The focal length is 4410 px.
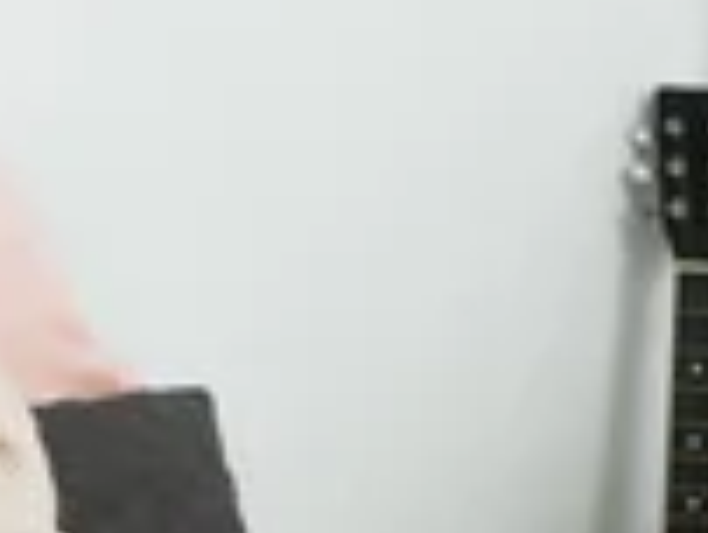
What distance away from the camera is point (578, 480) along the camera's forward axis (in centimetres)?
332

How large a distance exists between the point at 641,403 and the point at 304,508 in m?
0.43

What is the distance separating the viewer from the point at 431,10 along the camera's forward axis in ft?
10.3

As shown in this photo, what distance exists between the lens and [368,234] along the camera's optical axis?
3087mm

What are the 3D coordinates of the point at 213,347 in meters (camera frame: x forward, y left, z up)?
(2.94, 0.09, -0.05)

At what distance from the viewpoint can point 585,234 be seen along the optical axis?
330 cm

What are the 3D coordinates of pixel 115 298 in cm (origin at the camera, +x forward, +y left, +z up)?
(285, 15, -2)

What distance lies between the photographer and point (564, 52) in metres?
3.26

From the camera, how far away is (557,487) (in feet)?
10.8

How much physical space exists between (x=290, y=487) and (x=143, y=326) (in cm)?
20

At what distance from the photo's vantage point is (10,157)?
2.77m

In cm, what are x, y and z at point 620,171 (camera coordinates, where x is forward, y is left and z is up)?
(332, -20, 7)

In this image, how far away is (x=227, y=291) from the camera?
2954mm

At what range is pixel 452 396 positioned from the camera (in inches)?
125

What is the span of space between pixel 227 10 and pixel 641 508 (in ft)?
2.05
